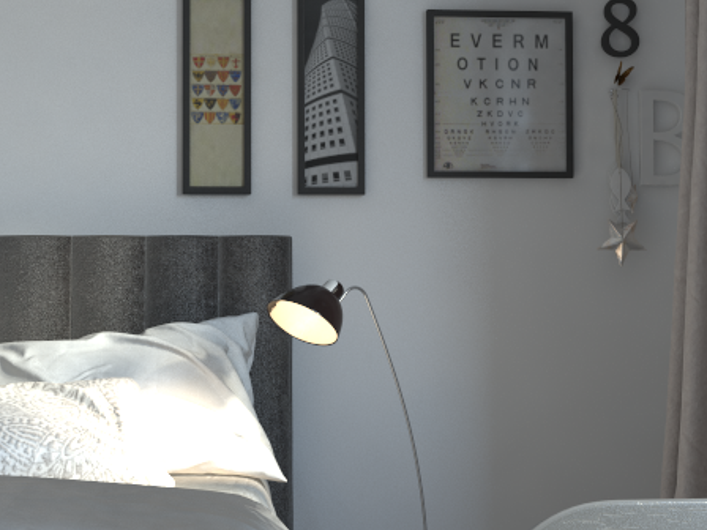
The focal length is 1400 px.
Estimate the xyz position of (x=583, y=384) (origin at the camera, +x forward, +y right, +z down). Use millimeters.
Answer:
(3449, 570, 296)

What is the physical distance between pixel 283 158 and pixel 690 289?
1.05 meters

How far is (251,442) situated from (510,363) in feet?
2.60

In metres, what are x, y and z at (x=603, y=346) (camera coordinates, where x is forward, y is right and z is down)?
(3.45, 0.62, 0.20)

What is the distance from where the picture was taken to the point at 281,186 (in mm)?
3435

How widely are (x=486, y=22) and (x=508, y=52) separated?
92 mm

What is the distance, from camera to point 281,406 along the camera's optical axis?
3.25 m

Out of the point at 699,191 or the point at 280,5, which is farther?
the point at 280,5

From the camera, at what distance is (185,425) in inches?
115

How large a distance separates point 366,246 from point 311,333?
574mm

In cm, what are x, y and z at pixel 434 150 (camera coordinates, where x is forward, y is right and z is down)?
(345, 20, -28)

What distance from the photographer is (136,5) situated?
3.44 m

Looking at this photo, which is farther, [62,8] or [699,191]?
[62,8]

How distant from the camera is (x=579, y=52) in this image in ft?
11.4

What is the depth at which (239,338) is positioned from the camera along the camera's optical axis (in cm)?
317

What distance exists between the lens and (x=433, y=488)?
3.42 metres

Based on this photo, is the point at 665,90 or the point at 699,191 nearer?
the point at 699,191

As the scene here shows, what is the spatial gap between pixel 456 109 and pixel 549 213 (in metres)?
0.35

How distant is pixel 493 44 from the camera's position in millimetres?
3460

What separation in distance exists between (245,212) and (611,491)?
3.73ft

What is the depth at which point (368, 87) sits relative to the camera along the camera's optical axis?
345cm
